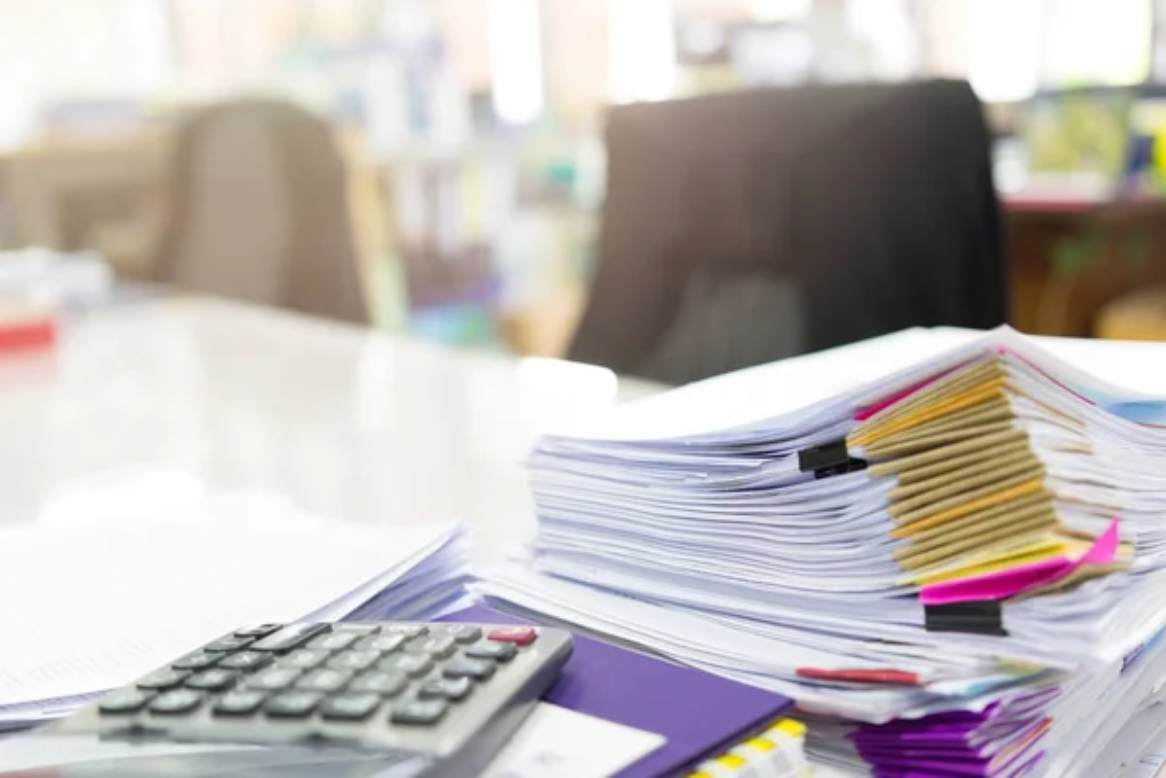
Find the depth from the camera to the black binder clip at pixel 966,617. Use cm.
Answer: It's 57.6 cm away.
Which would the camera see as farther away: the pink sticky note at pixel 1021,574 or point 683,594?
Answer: point 683,594
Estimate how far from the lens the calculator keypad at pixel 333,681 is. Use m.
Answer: Depth: 0.560 m.
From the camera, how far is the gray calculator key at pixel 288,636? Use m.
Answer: 0.605 m.
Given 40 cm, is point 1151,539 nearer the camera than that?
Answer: no
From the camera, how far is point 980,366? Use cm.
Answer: Looks like 59.2 cm.
